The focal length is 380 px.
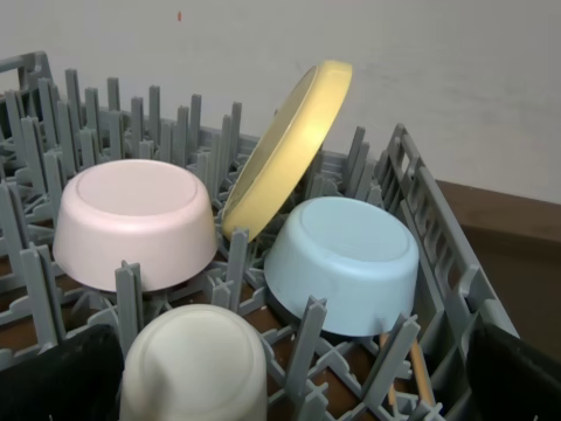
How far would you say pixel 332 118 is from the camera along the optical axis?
0.251 m

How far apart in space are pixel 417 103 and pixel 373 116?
0.067m

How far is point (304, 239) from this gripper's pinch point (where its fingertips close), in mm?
159

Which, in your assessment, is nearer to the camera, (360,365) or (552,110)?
(360,365)

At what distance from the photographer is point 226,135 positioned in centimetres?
49.1

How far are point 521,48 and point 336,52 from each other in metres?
0.254

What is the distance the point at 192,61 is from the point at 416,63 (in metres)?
0.325

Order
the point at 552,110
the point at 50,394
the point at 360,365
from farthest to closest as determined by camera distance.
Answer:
the point at 552,110 → the point at 360,365 → the point at 50,394

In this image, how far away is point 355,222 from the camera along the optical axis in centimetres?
28.0

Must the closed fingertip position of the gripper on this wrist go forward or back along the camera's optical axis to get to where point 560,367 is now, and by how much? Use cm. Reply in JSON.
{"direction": "back", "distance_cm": 2.7}

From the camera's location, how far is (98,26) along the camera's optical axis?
21.71 inches

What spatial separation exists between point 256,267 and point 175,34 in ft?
1.273

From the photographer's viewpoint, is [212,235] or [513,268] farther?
[513,268]

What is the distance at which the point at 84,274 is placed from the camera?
0.814 feet

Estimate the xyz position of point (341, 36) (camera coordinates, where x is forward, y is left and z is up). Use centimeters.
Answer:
(52.6, -8.5, 24.2)

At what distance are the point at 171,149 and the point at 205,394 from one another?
378 mm

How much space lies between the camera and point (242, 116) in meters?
0.596

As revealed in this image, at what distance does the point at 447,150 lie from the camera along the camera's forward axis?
1.932ft

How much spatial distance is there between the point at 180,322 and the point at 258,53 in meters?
0.471

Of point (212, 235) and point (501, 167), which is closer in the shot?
point (212, 235)

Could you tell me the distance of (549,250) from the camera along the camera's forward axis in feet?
1.544

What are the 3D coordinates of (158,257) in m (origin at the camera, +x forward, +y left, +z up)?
(0.248, 0.079, -0.031)

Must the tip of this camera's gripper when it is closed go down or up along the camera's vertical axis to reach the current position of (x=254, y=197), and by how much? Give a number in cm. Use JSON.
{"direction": "up", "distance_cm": 4.3}

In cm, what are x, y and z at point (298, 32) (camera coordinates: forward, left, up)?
(52.9, -2.5, 24.9)

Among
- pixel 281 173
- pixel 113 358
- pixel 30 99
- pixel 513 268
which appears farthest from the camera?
pixel 30 99

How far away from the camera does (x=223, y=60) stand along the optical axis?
0.557m

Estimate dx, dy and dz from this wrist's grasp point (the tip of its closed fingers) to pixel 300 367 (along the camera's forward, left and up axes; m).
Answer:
(0.133, -0.011, -0.061)
